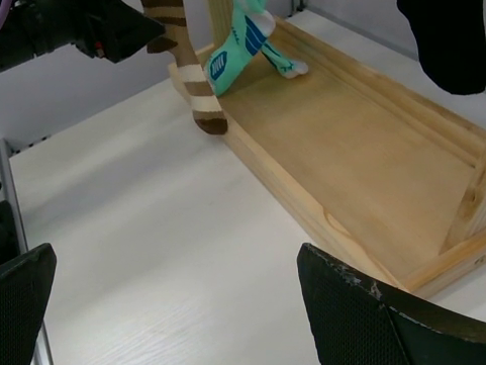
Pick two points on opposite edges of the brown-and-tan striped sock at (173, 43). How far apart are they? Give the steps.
Real size ~ 5.5 cm
Opposite edges: (149, 51), (189, 39)
Size in the image = sqrt((189 - 149)**2 + (51 - 39)**2) = 42 px
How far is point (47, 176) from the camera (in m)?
0.707
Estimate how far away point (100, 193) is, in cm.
64.4
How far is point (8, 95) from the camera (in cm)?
78.0
